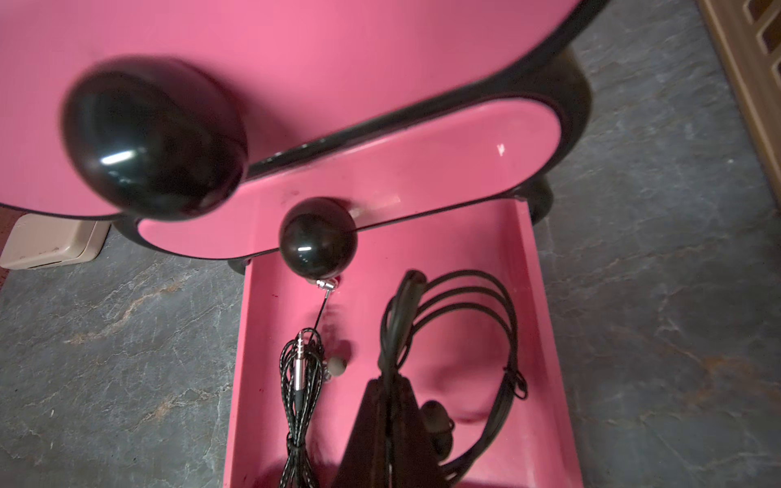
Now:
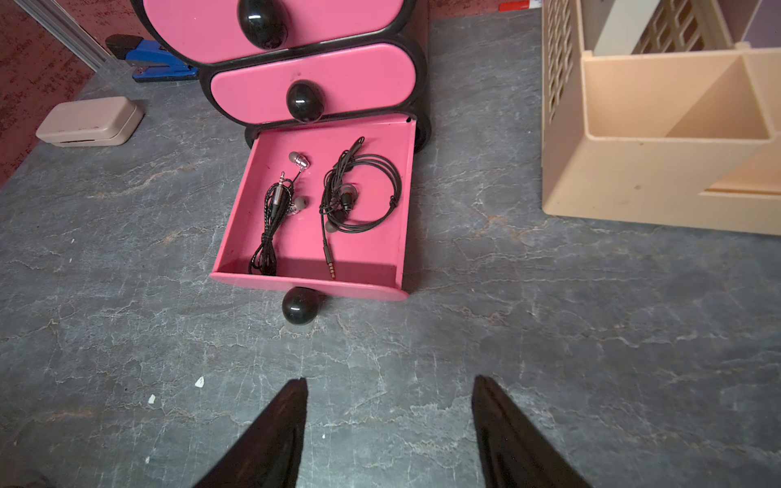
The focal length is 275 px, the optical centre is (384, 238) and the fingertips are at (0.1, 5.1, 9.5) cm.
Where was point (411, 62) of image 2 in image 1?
[554, 117]
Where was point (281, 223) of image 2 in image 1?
[312, 412]
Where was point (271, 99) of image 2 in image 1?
[258, 226]
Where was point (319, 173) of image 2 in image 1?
[357, 295]
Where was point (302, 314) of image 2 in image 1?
out of view
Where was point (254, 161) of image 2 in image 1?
[252, 298]
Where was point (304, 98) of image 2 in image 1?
[312, 243]
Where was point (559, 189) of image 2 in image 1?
out of view
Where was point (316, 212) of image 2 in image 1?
[366, 372]
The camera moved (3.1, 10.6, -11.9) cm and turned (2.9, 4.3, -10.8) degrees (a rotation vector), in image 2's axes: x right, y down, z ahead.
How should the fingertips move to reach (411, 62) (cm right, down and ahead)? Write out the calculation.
In image 1: (554, 117)
Lens distortion: small
With the camera's turn undone = (554, 117) rotated by (-2.9, -4.3, 10.8) degrees = (541, 168)
Disparity in x = 541 - 411 = 130 px
Pixels from centre = 541 - 384 = 157 px
Depth = (focal length · move right - pixels from centre · move ahead) / disparity = (275 · 3.1 - 157 · (-11.9)) / 130 = (852.5 - (-1868.3)) / 130 = 2720.8 / 130 = 20.9 cm
Right of the camera ≈ 2.0 cm
Down from the camera ≈ -12.5 cm
From the fingertips = (right, down, depth) - fingertips = (2.0, -12.5, 20.9) - (0.1, 5.1, 9.5) = (1.9, -17.6, 11.4) cm
Between the fingers? no
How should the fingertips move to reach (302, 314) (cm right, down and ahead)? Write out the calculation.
In image 1: out of view, so can't triangulate
Depth ≈ 22.1 cm
Right of the camera ≈ -6.6 cm
Down from the camera ≈ 5.7 cm
From the fingertips = (right, down, depth) - fingertips = (-6.6, 5.7, 22.1) - (0.1, 5.1, 9.5) = (-6.7, 0.6, 12.6) cm
Between the fingers? no
